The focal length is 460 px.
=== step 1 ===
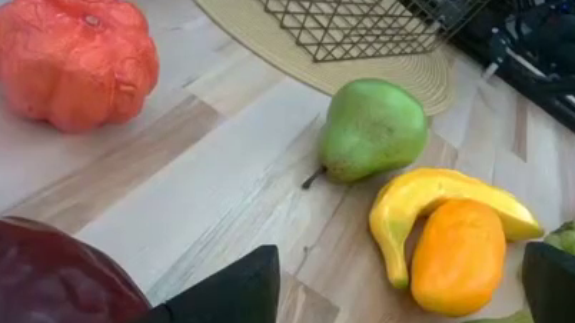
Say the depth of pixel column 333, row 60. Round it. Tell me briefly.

Looks like 47 centimeters.

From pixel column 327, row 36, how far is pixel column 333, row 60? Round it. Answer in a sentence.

They're about 5 centimeters apart.

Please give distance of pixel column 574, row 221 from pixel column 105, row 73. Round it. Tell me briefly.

Somewhere around 38 centimeters.

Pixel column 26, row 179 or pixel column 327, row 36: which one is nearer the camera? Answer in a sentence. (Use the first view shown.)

Pixel column 26, row 179 is closest.

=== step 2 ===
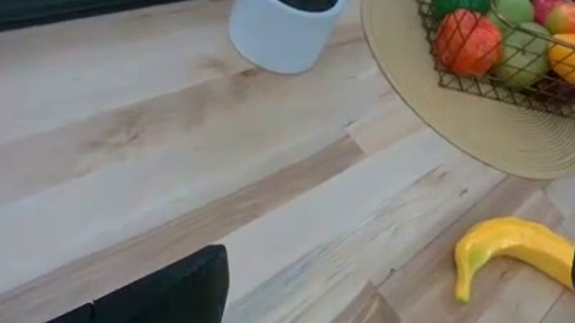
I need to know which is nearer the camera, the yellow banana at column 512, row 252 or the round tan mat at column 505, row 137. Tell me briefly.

The yellow banana.

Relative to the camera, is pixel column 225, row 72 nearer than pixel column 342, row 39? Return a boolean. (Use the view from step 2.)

true

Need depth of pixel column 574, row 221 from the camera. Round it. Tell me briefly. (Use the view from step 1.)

Estimated at 38 centimeters.

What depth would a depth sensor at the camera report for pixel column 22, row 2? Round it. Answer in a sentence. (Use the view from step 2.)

I'd estimate 39 centimeters.

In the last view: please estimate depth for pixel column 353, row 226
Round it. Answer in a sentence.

It's about 39 centimeters away.

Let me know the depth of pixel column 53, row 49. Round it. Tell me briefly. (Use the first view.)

Roughly 24 centimeters from the viewpoint.

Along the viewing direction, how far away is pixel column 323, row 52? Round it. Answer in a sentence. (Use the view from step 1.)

The camera is 47 centimeters from pixel column 323, row 52.

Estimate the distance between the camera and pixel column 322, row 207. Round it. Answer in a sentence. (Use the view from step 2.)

The camera is 39 centimeters from pixel column 322, row 207.

